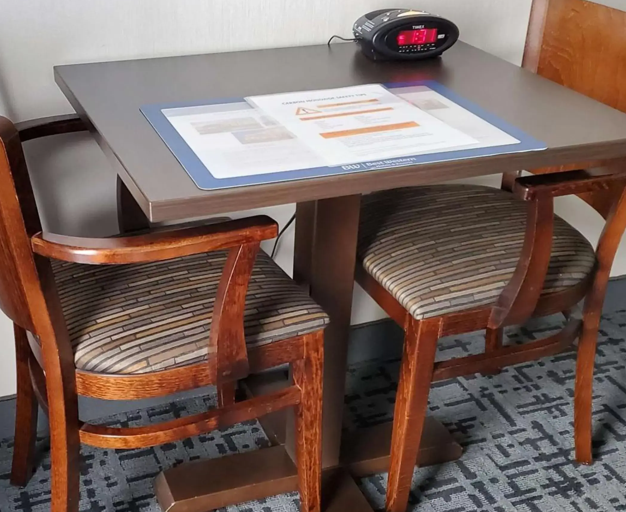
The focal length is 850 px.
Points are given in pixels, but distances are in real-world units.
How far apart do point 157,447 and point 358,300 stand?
59 centimetres

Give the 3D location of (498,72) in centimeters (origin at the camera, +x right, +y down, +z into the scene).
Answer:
(35, -35, 160)

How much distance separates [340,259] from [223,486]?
0.51 metres

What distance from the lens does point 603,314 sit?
2395 millimetres

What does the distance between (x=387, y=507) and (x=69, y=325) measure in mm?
723

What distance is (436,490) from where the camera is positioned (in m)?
1.73

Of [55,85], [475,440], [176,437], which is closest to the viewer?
[176,437]

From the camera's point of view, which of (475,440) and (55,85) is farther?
(475,440)

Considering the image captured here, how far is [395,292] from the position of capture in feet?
4.86

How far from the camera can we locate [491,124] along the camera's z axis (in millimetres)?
1327

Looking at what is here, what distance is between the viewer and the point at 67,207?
170 centimetres

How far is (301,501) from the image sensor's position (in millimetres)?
1556

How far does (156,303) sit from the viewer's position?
134 cm

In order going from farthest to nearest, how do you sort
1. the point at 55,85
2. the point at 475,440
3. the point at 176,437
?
the point at 475,440 → the point at 55,85 → the point at 176,437

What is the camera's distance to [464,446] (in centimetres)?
186

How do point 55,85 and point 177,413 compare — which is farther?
point 177,413

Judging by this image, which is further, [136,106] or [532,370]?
[532,370]

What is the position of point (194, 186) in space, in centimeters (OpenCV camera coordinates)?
(-15, -9, 108)

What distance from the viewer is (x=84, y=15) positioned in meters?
1.53

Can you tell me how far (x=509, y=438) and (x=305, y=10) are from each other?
1027mm

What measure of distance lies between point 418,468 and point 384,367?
1.25 ft

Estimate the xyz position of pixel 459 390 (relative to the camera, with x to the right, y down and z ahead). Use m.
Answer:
(0.35, 0.33, 2.03)
